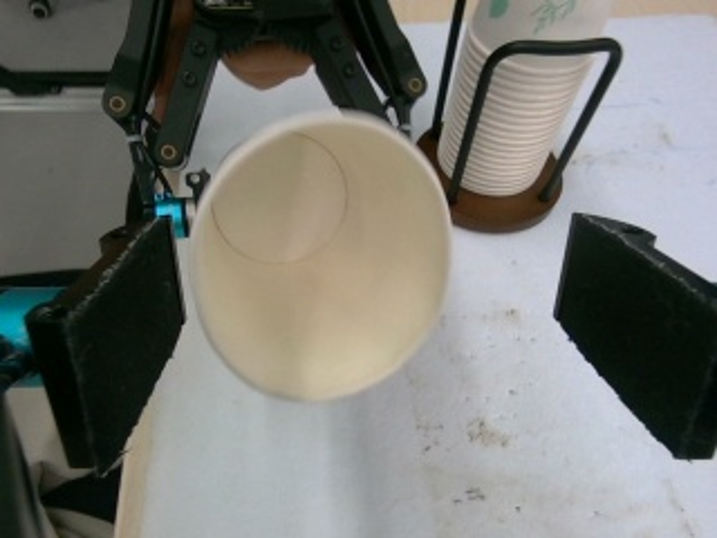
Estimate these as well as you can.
From the lens, the surface at (464, 72) is about 28.5 cm away.
The segment joining the surface at (323, 422) and the surface at (330, 357) has a length of 13.0 cm.
The surface at (256, 442) sits 24.9 cm from the camera.
The surface at (330, 357) has a depth from the camera of 13.9 cm.
The surface at (570, 173) has a depth from the camera of 36.7 cm.
The distance between the lens and the surface at (261, 474) is 24.1 cm.
Measured from the camera, the surface at (534, 397) is 27.0 cm away.
